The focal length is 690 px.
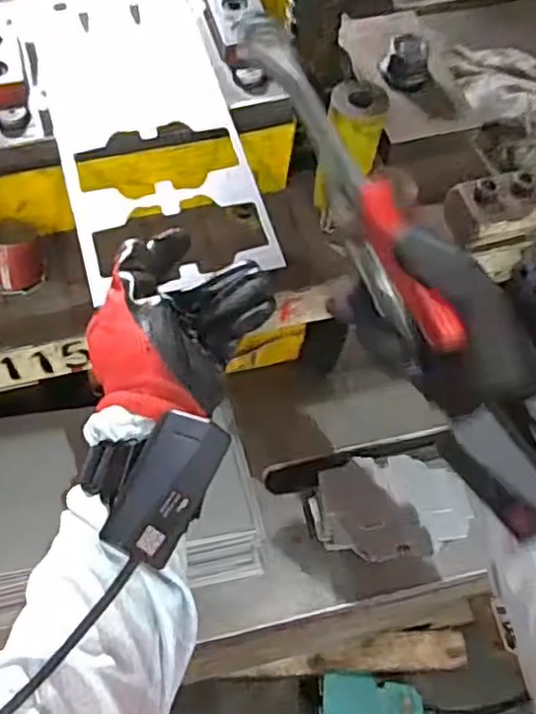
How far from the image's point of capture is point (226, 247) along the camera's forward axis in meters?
0.56

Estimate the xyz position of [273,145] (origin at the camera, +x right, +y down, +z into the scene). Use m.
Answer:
(0.001, -0.162, 0.556)

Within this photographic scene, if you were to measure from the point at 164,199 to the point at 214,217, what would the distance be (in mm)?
106

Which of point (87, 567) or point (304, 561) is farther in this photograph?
point (304, 561)

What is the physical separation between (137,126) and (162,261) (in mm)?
104

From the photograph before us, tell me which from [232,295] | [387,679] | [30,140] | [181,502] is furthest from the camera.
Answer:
[387,679]

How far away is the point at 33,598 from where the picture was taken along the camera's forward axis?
311 mm

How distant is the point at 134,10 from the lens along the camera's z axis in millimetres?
551

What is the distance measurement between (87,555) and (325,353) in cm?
34.6

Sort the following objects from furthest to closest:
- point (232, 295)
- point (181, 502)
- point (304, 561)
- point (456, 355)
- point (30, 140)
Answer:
point (304, 561) → point (30, 140) → point (232, 295) → point (456, 355) → point (181, 502)

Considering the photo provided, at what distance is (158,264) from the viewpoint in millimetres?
451

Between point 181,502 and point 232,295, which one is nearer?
point 181,502

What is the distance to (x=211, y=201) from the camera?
0.46 m

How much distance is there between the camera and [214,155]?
1.716 ft

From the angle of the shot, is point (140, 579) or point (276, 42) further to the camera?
point (276, 42)

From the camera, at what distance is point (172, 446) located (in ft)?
1.01

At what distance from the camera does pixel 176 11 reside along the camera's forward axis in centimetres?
55.2

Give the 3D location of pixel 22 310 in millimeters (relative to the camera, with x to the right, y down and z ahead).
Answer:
(-192, -35, 521)

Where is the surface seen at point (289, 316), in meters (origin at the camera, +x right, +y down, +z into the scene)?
(0.014, -0.030, 0.555)

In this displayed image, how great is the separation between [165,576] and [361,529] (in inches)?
10.65

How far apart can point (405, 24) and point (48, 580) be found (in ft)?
1.80

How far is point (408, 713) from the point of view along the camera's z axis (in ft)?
4.06

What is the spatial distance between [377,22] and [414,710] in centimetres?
112.8
